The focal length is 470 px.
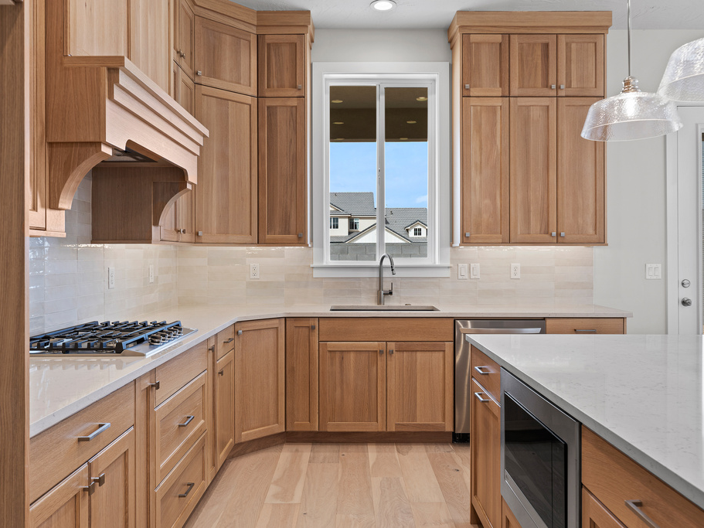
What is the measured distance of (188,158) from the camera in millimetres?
2312

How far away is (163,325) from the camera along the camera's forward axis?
84.3 inches

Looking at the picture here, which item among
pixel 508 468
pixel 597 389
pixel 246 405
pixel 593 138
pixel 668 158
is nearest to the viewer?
pixel 597 389

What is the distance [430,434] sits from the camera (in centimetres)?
310

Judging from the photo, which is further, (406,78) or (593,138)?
(406,78)

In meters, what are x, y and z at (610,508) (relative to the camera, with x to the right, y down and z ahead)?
(0.54, 0.51, 0.99)

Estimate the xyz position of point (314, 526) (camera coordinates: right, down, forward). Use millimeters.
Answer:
(-167, 1177, 2128)

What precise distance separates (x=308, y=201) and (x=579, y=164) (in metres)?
1.87

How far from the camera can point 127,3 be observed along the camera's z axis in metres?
1.96

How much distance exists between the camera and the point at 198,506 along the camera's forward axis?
2283 mm

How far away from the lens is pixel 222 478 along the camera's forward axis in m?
2.60

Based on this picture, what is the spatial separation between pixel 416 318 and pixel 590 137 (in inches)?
59.8

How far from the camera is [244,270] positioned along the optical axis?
352cm

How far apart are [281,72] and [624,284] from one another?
291cm

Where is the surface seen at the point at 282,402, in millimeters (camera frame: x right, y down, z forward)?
(-447, 889, 3044)

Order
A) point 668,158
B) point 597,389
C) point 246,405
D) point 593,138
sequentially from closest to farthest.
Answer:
point 597,389
point 593,138
point 246,405
point 668,158

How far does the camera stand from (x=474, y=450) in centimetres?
201

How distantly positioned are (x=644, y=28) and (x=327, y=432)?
367 centimetres

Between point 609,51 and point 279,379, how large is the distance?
3.33 metres

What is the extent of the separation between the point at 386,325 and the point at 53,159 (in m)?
2.07

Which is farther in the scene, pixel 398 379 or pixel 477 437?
pixel 398 379

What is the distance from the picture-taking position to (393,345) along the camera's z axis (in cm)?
305

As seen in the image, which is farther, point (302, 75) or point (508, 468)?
point (302, 75)
